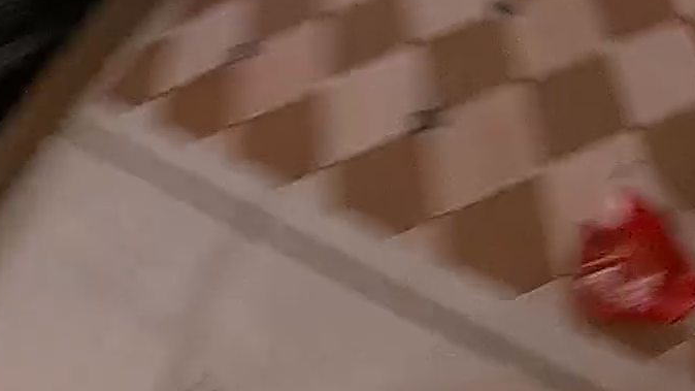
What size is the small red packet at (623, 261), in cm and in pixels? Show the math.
Real span ≈ 5.7 cm
Endpoints: (596, 219), (665, 325)
Span in pixels = √((665 − 596)² + (325 − 219)²) = 126 px
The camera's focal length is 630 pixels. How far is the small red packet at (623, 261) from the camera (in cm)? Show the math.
Distance = focal length × real span ÷ span in pixels = 630 × 5.7 ÷ 126 = 28.5 cm
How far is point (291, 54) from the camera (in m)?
0.34
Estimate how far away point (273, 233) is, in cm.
29.8
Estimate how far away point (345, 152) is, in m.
0.31
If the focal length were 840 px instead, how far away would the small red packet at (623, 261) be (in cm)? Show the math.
Distance = focal length × real span ÷ span in pixels = 840 × 5.7 ÷ 126 = 38.0 cm
